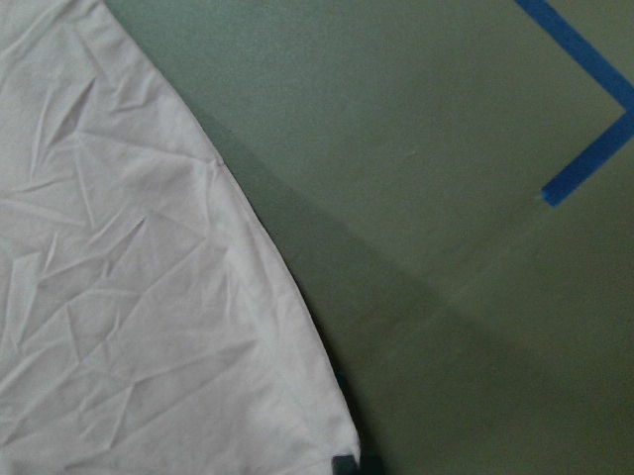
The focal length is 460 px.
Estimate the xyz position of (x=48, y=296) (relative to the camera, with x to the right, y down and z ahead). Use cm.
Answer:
(-13.1, 2.9, 22.1)

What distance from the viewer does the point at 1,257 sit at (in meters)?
0.225

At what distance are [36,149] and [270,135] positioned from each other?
11.8 cm

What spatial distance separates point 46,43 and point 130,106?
58 mm

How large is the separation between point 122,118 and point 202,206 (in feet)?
0.199

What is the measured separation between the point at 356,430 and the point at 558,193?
5.36 inches

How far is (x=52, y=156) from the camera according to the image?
0.743ft

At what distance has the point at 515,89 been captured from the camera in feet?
0.689

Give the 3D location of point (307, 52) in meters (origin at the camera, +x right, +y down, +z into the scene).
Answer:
(-0.005, -0.088, 0.221)

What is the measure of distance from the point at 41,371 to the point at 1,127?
0.124 meters

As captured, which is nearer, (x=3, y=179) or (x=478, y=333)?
(x=478, y=333)

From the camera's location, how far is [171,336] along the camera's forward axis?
21.4 centimetres

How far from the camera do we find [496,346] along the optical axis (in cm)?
20.1

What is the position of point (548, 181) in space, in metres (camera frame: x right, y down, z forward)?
(0.103, -0.024, 0.205)

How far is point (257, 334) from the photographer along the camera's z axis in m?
0.210

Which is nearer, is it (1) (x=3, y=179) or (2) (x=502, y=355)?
(2) (x=502, y=355)

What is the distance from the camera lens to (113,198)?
0.222 meters

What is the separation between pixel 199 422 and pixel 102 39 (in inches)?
7.61

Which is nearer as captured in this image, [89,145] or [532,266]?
[532,266]

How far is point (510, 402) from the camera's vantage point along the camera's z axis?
0.651 feet

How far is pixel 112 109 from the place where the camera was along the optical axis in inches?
8.90
